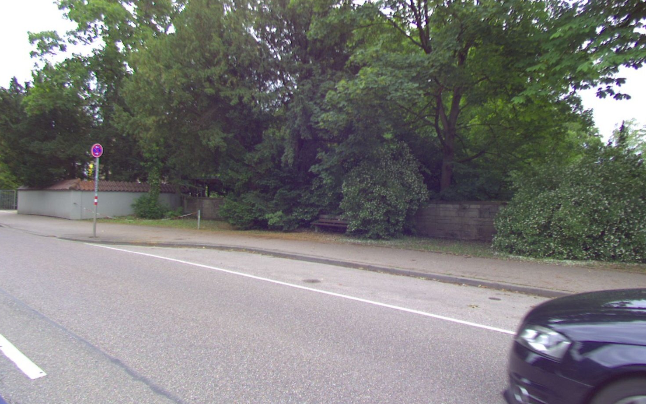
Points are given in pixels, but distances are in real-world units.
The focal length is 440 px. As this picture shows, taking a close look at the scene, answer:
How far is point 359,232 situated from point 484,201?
14.4 feet

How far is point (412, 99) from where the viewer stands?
1062 centimetres

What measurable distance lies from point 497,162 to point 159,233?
522 inches

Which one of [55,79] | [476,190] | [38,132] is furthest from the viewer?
[38,132]

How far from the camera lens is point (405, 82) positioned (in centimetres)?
1032

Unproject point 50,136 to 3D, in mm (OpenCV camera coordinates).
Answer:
(-14119, -3304, 22714)

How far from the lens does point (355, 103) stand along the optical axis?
10.8 meters

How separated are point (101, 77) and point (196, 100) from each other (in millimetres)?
7851

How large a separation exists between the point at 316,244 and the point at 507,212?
554 cm

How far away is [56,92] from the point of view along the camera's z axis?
21.7 m

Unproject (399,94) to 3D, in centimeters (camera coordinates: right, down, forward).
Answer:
(179, -244, 1003)

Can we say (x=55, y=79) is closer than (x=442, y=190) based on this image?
No

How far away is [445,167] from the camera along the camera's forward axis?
52.4 feet

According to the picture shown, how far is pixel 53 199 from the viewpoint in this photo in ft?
77.8

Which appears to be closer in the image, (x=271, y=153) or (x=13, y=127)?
(x=271, y=153)

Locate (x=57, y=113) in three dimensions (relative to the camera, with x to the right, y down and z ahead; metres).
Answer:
(-13.95, -4.56, 23.02)

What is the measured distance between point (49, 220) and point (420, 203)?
62.7 ft

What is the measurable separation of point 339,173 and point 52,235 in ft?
34.4

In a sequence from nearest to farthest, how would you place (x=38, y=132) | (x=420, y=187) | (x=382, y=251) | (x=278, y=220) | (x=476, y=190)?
(x=382, y=251) → (x=420, y=187) → (x=476, y=190) → (x=278, y=220) → (x=38, y=132)

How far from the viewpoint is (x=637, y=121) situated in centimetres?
6983

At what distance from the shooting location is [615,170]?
9944 millimetres

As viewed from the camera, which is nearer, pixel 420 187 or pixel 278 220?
pixel 420 187

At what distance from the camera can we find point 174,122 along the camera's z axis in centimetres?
1684
